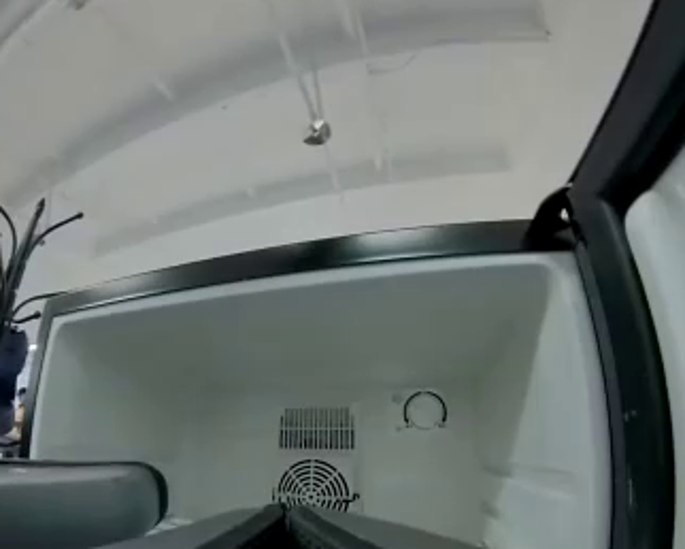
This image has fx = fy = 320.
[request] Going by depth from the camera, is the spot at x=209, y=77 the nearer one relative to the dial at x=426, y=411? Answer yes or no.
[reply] No.
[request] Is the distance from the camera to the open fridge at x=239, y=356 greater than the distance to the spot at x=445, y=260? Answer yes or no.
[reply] Yes.
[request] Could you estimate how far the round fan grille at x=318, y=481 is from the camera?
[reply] 29.7 cm.
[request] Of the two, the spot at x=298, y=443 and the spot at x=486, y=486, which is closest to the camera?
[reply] The spot at x=486, y=486.
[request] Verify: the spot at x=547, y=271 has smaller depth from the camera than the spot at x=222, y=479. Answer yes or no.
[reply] Yes.
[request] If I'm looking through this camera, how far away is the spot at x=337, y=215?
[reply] 402.0 cm.
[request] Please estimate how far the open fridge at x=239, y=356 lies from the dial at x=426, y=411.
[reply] 20.4 cm.
